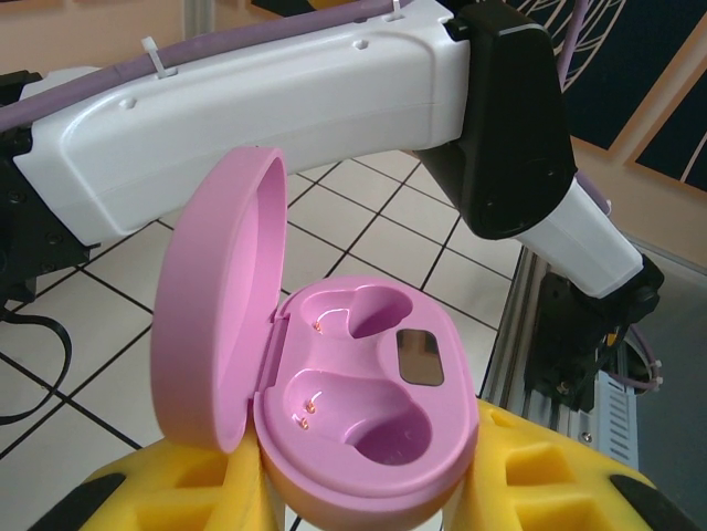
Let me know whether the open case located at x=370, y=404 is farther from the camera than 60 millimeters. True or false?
true

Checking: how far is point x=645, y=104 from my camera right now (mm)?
619 millimeters

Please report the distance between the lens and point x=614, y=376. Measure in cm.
49 centimeters

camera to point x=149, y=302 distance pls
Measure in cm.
42 centimeters

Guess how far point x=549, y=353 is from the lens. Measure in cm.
48 centimeters

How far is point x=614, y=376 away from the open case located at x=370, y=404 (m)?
0.51 meters

